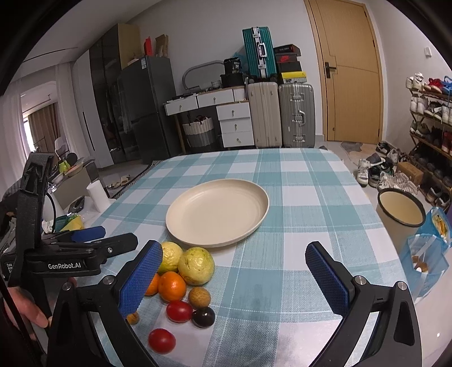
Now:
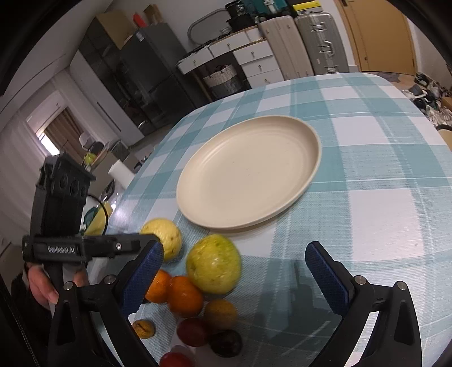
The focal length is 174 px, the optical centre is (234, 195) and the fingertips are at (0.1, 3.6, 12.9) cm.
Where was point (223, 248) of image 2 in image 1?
[206, 253]
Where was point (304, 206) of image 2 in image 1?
[254, 239]
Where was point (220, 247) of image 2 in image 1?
[204, 252]
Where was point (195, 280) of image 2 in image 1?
[187, 271]
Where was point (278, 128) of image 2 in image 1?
[243, 189]
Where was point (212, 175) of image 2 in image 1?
[192, 213]
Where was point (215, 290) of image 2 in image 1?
[198, 279]
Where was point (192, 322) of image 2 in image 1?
[178, 303]
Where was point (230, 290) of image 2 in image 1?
[206, 282]
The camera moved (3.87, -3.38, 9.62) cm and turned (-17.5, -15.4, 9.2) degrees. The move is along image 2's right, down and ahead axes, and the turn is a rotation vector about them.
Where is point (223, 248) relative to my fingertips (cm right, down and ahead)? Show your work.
Match in image 1: (206, 253)
Lens distortion: small
Corrected for the turn = (206, 253) rotated by (17.5, 15.4, -9.2) degrees = (258, 198)
Disparity in y = 198 - 248 = -50 px
Pixels from centre = 198 - 195 = 3 px
Depth = (focal length · move down - pixels from centre · move ahead) / disparity = (174 · (-3.38) - 3 · 9.62) / (-50) = (-588.12 - 28.86) / (-50) = -616.98 / (-50) = 12.3 cm
Right of the camera = (x - centre x) · depth / focal length = (223 - 234) · 12.3 / 174 = -0.8 cm
Down from the camera = (y - centre y) · depth / focal length = (248 - 195) · 12.3 / 174 = 3.7 cm
Offset = (right, down, depth) - fingertips = (-0.8, 3.7, 12.3) - (0.1, 3.6, 12.9) = (-0.9, 0.1, -0.6) cm
Is that point where the fingertips would close? yes
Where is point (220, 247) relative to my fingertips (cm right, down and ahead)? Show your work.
Match in image 1: (204, 252)
Lens distortion: small
Corrected for the turn = (204, 252) rotated by (17.5, 15.4, -9.2) degrees = (256, 197)
Disparity in y = 197 - 247 = -50 px
Pixels from centre = 197 - 195 = 2 px
Depth = (focal length · move down - pixels from centre · move ahead) / disparity = (174 · (-3.38) - 2 · 9.62) / (-50) = (-588.12 - 19.24) / (-50) = -607.36 / (-50) = 12.1 cm
Right of the camera ≈ -1.0 cm
Down from the camera ≈ 3.8 cm
Offset = (right, down, depth) - fingertips = (-1.0, 3.8, 12.1) - (0.1, 3.6, 12.9) = (-1.1, 0.2, -0.8) cm
Is that point where the fingertips would close? yes
